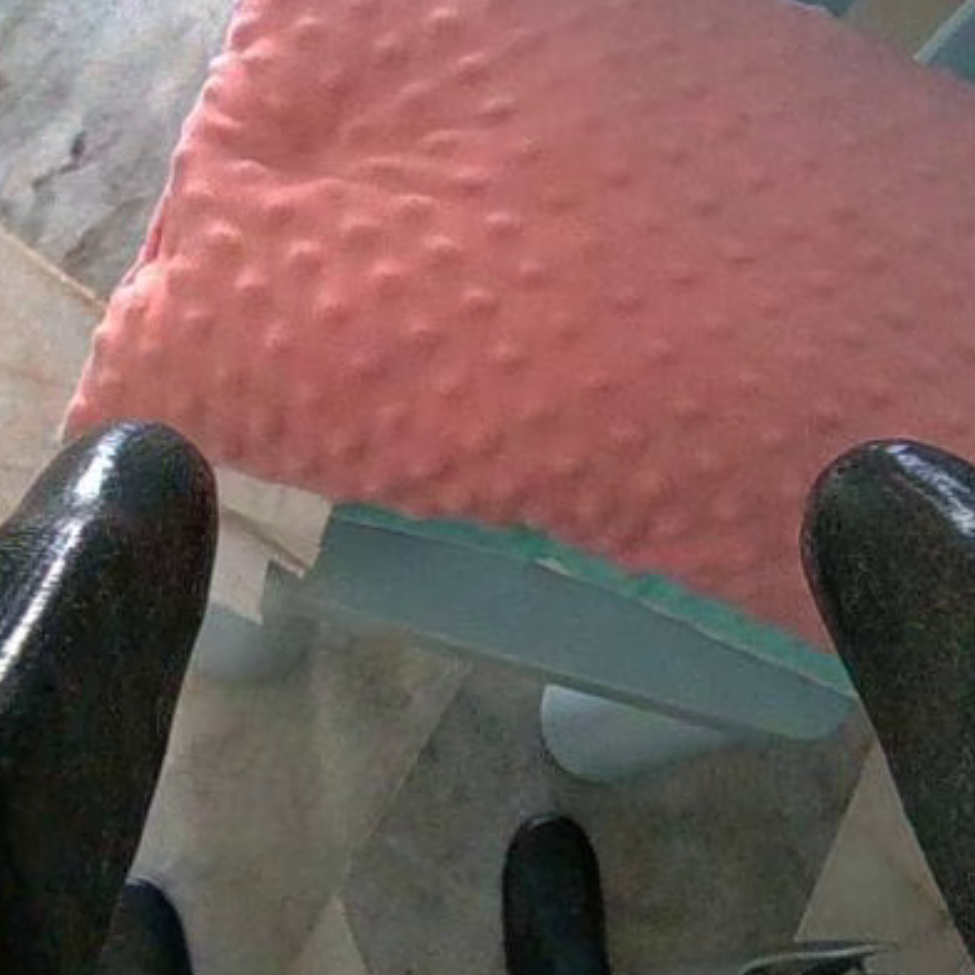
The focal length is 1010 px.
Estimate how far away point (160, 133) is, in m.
0.811
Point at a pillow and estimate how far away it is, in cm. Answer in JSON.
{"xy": [553, 230], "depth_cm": 31.4}
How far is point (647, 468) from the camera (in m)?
0.313
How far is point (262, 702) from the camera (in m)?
0.690
